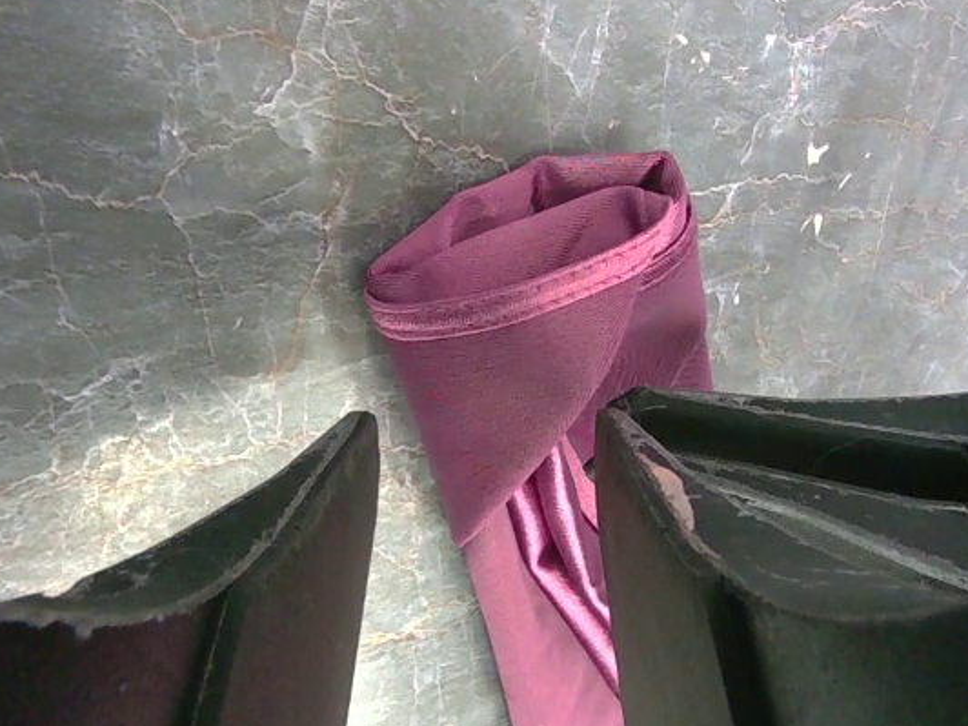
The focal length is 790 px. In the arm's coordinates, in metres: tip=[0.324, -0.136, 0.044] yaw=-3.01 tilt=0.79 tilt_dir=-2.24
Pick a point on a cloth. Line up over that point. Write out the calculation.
Cloth: at (535, 295)
Going straight down, the gripper lands at: (452, 408)
Error right in the image ≈ 0.012 m
Error up in the image ≈ 0.025 m
Image right, in the arm's axes = (cos(yaw), sin(yaw)) = (cos(-3.01), sin(-3.01)) = (-0.991, -0.131)
Image up, in the arm's axes = (-sin(yaw), cos(yaw)) = (0.131, -0.991)
Move = error right × image right + error up × image up = 0.012 × (-0.991, -0.131) + 0.025 × (0.131, -0.991) = (-0.009, -0.026) m
Target = tip + move = (0.324, -0.136) + (-0.009, -0.026) = (0.315, -0.162) m
Distance to move = √((-0.009)² + (-0.026)²) = 0.028 m
Lined up to begin with (within 0.02 m)? 0.028 ≥ 0.02, so no
